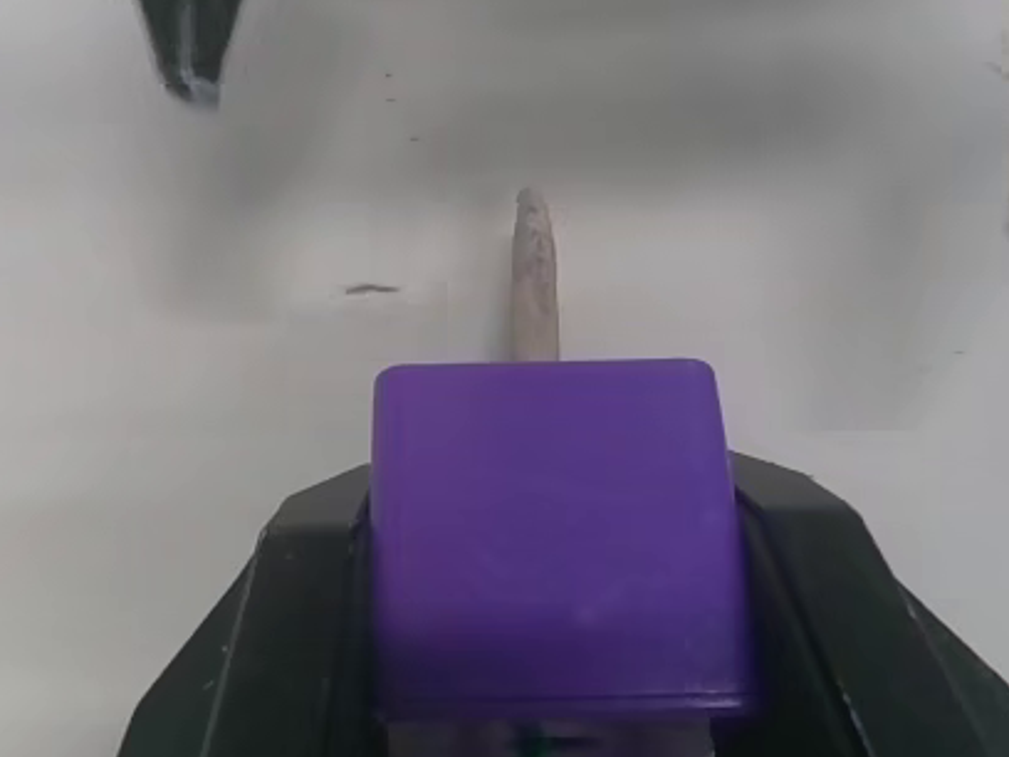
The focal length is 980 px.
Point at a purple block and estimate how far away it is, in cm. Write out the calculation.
Pixel: (560, 552)
Edge pixels: (375, 548), (739, 537)
Span in the image = sqrt((739 - 375)**2 + (548 - 537)**2) = 364 px
Actual span ~ 2.8 cm
Distance = focal length * actual span / span in the image = 980 * 2.8 / 364 = 7.5 cm
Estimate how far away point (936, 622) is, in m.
0.066
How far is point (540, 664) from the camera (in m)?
0.070
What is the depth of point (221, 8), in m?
0.090
